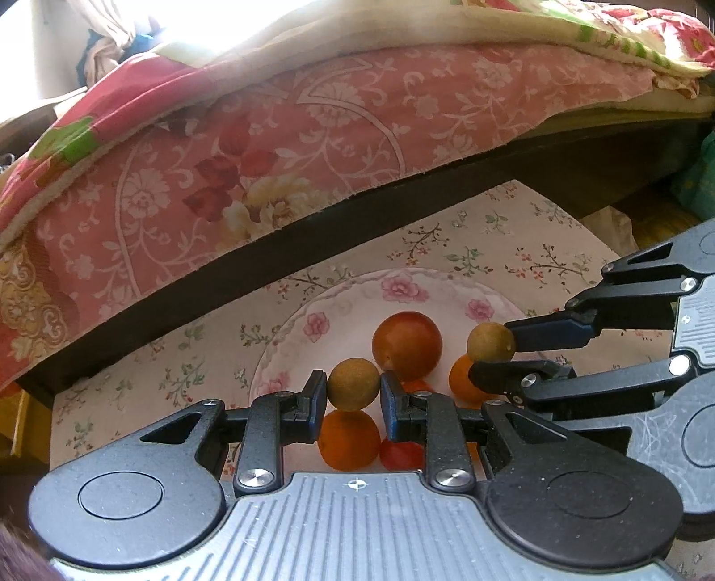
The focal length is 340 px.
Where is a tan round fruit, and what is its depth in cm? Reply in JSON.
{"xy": [353, 382], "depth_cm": 15.2}
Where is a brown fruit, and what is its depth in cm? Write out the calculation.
Location: (408, 339)
Opposite edges: (377, 327), (437, 362)
Size in pixels = √((437 − 377)² + (362 − 327)²) = 69 px
Physical size ≈ 4.2 cm
Depth = focal length × physical size ÷ size in pixels = 340 × 4.2 ÷ 69 = 20.7 cm
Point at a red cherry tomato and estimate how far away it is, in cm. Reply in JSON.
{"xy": [396, 454], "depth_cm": 15.9}
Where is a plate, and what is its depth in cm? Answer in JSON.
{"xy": [334, 327], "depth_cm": 23.4}
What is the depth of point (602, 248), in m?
0.253
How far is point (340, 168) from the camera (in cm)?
25.1
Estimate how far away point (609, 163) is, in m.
0.378
